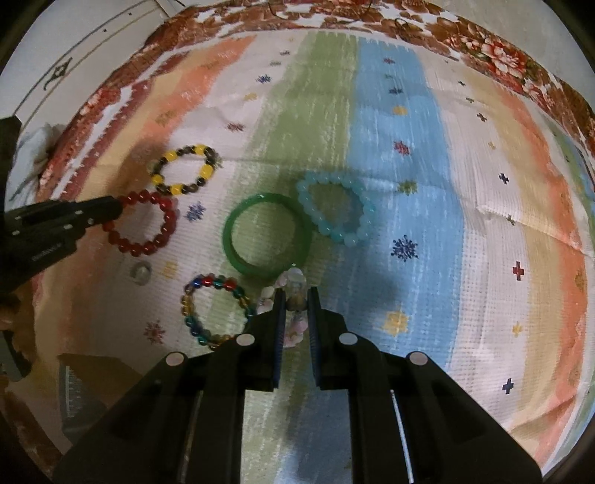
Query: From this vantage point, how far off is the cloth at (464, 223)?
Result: 6.9 inches
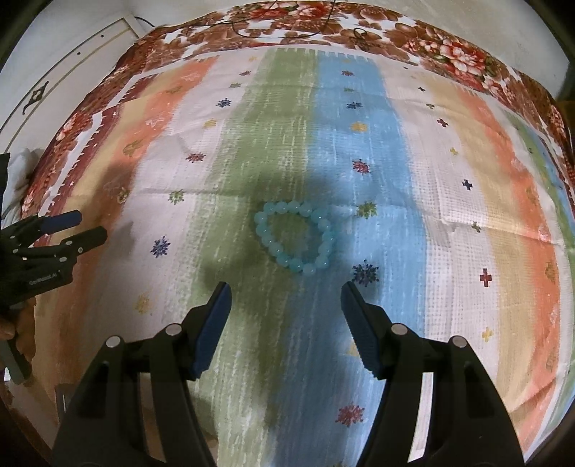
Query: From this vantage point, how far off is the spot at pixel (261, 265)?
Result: 7.2 inches
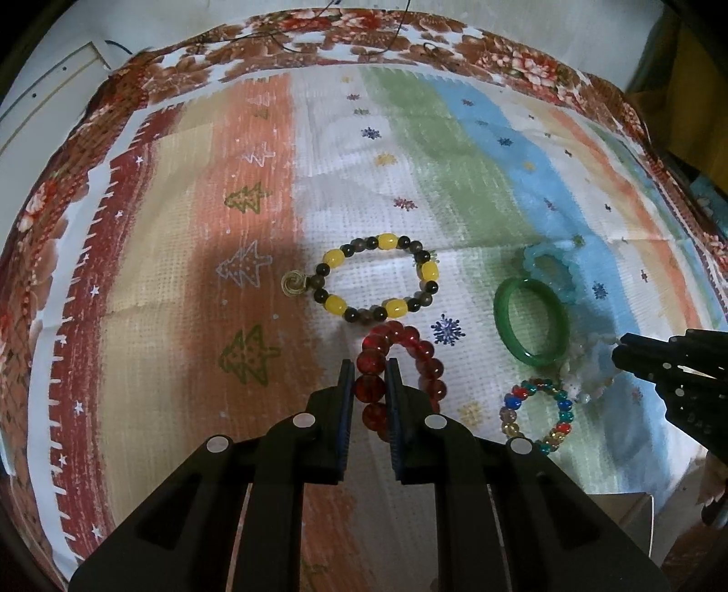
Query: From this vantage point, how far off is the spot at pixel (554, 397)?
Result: 6.8 inches
